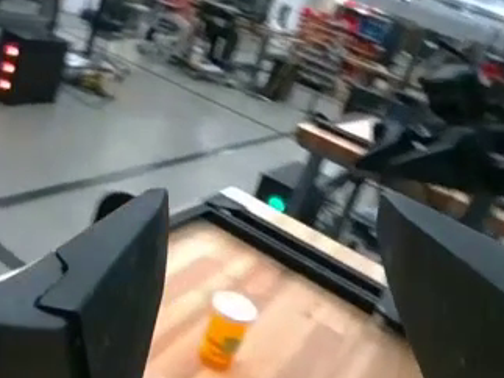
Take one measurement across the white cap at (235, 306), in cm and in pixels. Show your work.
Physical size ≈ 4.8 cm
Edge pixels: (213, 295), (255, 316)
Apparent size = √((255 - 213)² + (316 - 295)²) = 47 px
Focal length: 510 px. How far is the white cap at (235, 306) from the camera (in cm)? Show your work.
Distance = focal length × physical size / apparent size = 510 × 4.8 / 47 = 52.1 cm
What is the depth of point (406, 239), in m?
0.092
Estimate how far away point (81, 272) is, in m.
0.068
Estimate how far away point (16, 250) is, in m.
2.037
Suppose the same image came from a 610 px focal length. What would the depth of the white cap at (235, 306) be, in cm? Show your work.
Distance = focal length × physical size / apparent size = 610 × 4.8 / 47 = 62.3 cm
